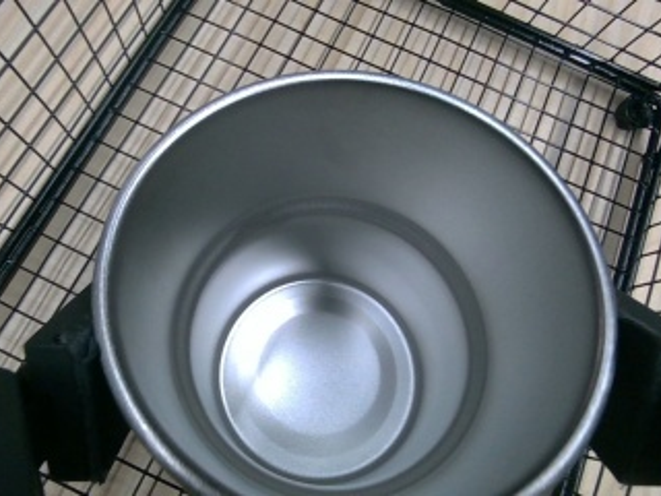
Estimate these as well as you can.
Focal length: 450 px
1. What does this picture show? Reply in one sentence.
It shows a close view down into an empty metal cup, with black gripper parts on either side and a black wire mesh around and beneath it.
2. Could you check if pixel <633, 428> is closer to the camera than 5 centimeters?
Nope.
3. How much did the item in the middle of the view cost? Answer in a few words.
Can't tell from the photo.
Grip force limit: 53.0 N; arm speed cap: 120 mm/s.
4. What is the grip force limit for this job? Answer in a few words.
53.0 N
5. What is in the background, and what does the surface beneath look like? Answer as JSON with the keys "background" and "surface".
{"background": "black wire mesh", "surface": "light wood-look"}
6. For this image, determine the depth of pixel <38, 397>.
6.2 centimeters.
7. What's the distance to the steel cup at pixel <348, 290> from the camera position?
11.3 centimeters.
